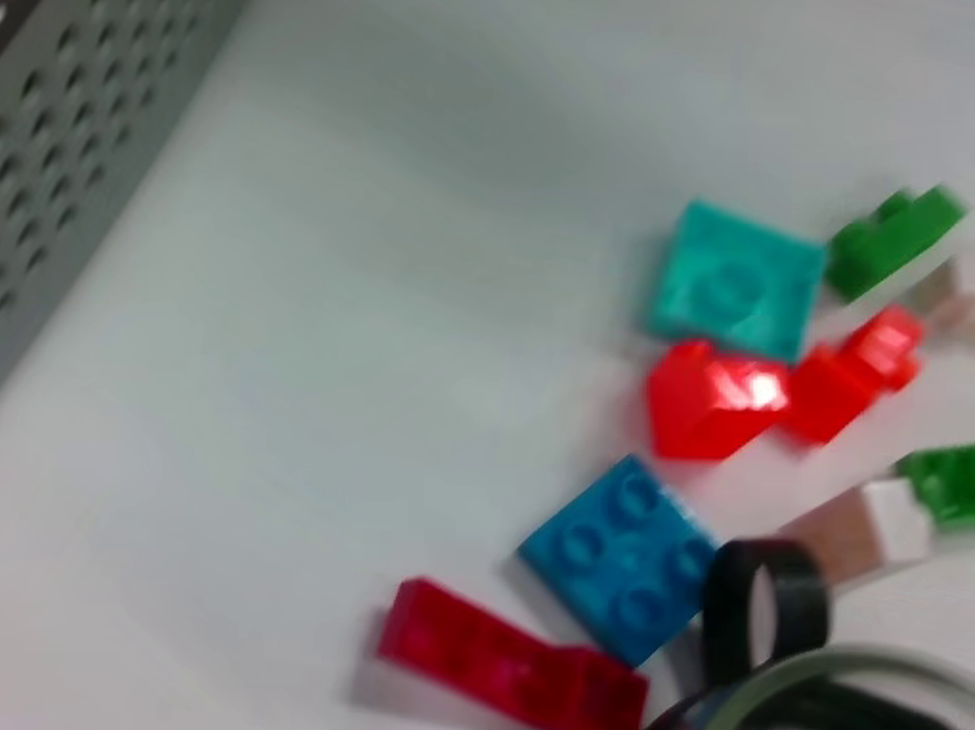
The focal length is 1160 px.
in this photo, which way does the green block near column 905, row 228 have to slide to end up at the teal block near column 738, row 281: right or left? Answer: Left.
Where is the teal block near column 738, row 281 relative to the red block near column 574, row 692 in the image, left or right? Answer: Right.
With the gripper camera view in mind, would the teal block near column 738, row 281 be wider than 2 centimeters? (yes/no) Answer: Yes.
Does the red block near column 574, row 692 measure narrower than 2.5 centimeters? (yes/no) Answer: Yes.
Picture-wise, does getting the red block near column 574, row 692 to the teal block near column 738, row 281 require moving it down or up? Answer: Up.
